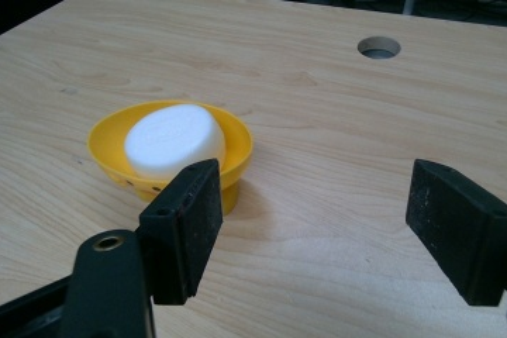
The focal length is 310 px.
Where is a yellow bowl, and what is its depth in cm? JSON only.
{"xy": [109, 133], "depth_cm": 23.4}
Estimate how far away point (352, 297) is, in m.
0.193
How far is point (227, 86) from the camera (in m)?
0.339
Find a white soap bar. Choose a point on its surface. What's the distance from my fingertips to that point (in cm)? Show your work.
Where the fingertips would meet: pixel (313, 186), depth ≈ 11.2 cm
White soap bar: pixel (175, 138), depth ≈ 20.3 cm
Forward = object depth − fingertip depth = 20.3 − 11.2 = 9.1 cm
Right of the fingertips ≈ -8.5 cm
Down from the fingertips ≈ -2.7 cm
Total distance = √(forward² + right² + down²) = √(9.1² + (-8.5)² + (-2.7)²) = 12.7 cm
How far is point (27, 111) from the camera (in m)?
0.341
